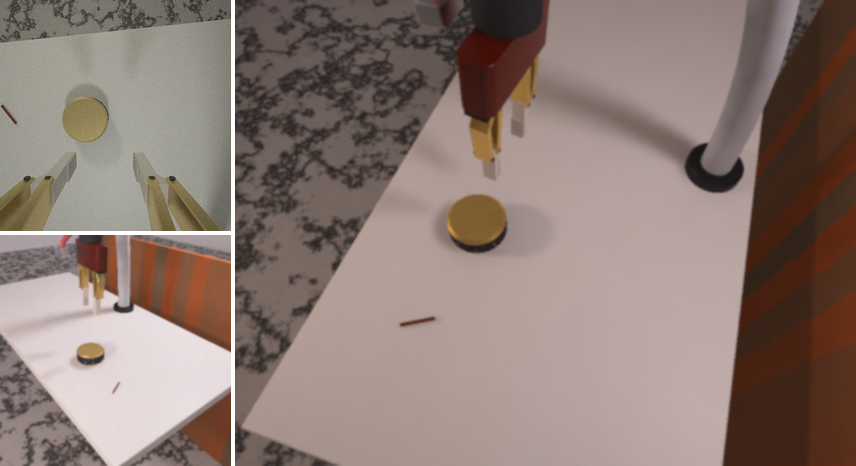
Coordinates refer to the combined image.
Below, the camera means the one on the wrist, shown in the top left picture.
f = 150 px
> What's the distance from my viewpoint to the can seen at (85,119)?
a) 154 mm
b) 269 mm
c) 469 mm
b
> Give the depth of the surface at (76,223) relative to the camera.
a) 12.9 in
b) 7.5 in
a
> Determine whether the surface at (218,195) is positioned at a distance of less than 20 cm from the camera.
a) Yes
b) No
b
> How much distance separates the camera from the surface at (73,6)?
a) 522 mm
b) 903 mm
b
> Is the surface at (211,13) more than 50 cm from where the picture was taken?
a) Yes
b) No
a
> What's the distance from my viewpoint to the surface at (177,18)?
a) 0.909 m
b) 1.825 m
a
